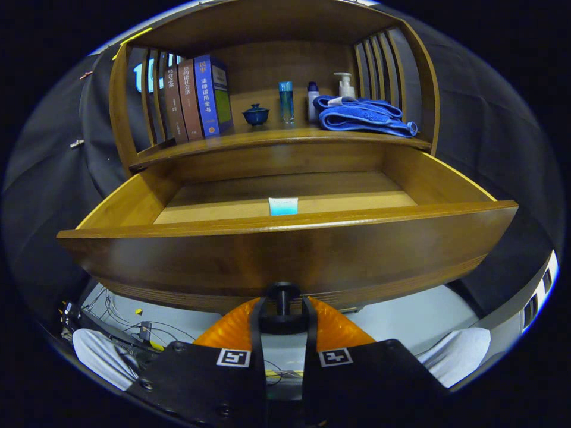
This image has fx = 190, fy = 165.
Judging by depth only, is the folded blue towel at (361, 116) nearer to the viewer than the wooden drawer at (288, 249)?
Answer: No.
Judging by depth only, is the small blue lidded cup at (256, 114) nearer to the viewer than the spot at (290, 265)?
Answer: No.
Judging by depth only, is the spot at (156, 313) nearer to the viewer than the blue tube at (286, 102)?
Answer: No.
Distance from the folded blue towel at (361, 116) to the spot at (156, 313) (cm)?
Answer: I get 132.1 centimetres.
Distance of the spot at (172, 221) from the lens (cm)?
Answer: It's 31.6 centimetres away.
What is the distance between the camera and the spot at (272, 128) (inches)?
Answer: The camera is 14.9 inches from the spot at (272, 128).
